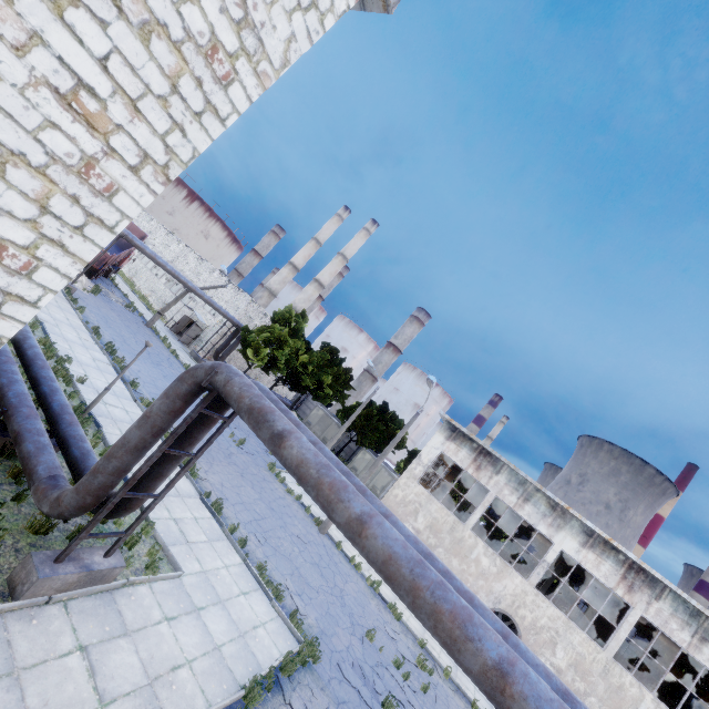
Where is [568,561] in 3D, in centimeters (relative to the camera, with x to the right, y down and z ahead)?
(1893, 1825, 3131)

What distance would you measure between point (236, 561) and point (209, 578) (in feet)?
5.57

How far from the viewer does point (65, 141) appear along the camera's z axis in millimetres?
3711

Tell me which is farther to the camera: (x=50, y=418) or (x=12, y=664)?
(x=50, y=418)

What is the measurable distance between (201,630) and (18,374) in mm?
7908

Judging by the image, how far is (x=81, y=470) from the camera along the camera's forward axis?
8227 millimetres

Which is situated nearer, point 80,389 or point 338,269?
point 80,389

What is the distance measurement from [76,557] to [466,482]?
35063mm

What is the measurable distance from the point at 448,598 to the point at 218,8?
24.5 feet

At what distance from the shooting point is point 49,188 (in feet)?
12.5

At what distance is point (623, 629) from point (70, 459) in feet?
81.5

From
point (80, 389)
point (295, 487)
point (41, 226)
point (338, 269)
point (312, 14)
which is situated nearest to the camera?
point (41, 226)

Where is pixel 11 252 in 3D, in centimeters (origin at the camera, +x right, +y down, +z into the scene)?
(-375, -112, 388)

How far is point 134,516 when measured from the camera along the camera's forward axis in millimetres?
9977

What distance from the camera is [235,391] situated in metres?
6.52

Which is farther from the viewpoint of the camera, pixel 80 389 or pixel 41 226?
pixel 80 389

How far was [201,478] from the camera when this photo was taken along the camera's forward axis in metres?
14.6

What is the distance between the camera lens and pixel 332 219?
6406cm

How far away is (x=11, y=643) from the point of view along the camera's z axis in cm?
561

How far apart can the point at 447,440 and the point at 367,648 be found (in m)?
13.1

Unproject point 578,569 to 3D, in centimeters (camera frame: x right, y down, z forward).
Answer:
(1954, 1877, 3088)

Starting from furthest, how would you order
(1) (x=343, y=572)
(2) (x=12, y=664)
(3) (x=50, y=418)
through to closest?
(1) (x=343, y=572) → (3) (x=50, y=418) → (2) (x=12, y=664)

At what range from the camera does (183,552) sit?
10219mm
